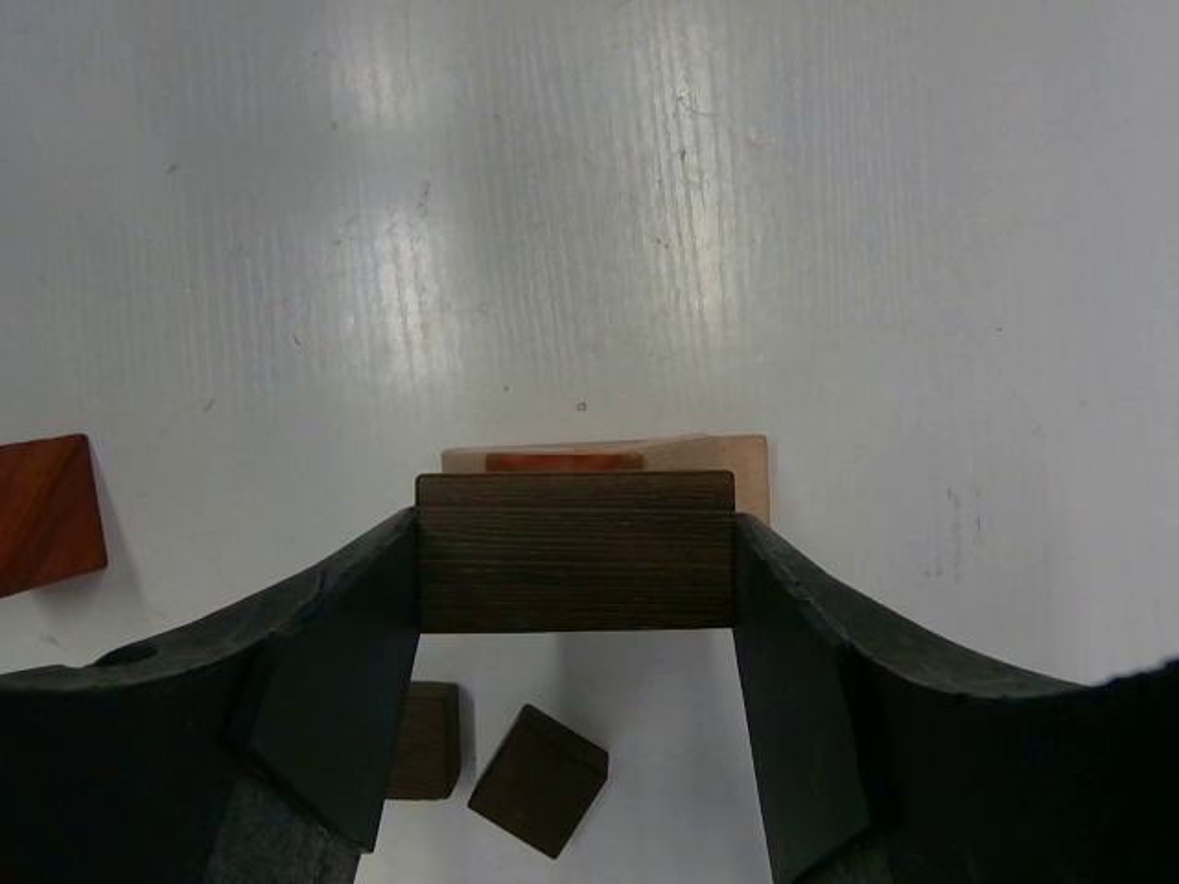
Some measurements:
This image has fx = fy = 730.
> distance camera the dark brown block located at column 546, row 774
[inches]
8.0 inches
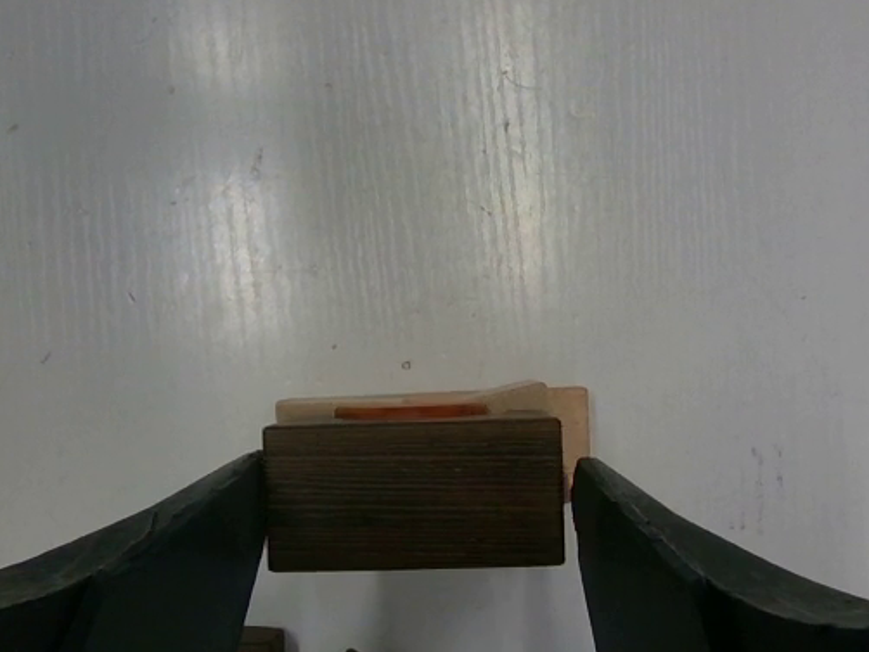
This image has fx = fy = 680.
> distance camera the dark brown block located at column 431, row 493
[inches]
5.3 inches
